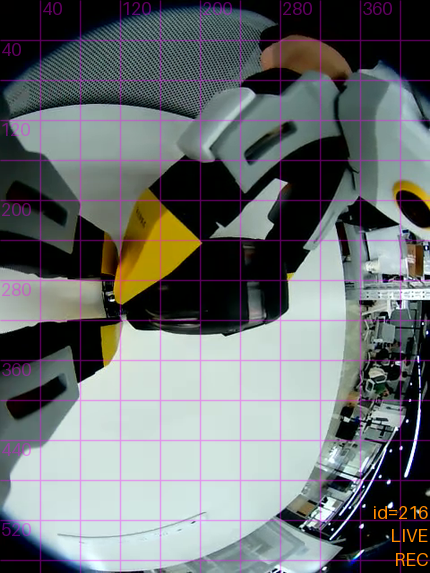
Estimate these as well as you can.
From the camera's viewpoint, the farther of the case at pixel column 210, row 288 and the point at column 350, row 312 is the point at column 350, row 312.
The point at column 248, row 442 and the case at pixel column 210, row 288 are 24 cm apart.
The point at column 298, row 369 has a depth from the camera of 25 cm.
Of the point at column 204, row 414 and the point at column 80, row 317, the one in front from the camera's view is the point at column 80, row 317.
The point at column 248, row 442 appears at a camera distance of 19 cm.
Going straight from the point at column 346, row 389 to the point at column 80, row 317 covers 426 cm.
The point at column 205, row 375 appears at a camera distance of 16 cm.
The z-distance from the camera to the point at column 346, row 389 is 270 cm.
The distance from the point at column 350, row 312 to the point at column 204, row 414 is 337 cm.
